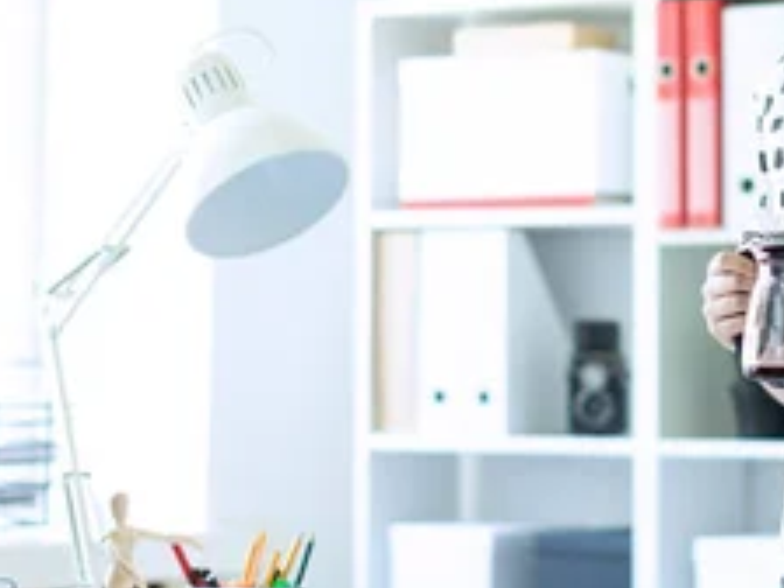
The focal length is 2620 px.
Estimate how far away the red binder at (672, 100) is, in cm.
395.5
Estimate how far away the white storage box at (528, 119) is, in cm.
408.2
